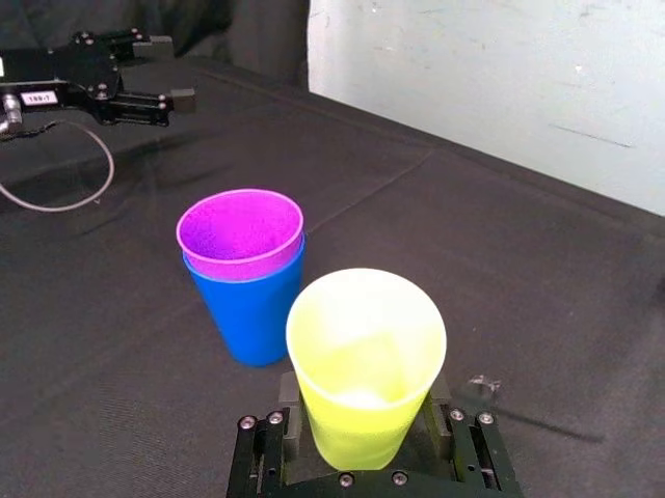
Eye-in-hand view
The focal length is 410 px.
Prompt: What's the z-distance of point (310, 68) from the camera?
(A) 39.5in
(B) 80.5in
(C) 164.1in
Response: A

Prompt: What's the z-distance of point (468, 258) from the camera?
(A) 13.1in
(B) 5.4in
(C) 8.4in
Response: A

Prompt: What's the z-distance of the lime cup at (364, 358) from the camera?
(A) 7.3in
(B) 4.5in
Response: A

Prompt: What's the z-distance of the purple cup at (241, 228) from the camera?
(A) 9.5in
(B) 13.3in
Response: A

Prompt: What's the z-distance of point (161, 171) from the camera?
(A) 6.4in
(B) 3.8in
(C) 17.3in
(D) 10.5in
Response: C

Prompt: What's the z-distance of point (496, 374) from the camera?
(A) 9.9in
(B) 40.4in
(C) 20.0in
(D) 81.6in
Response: A

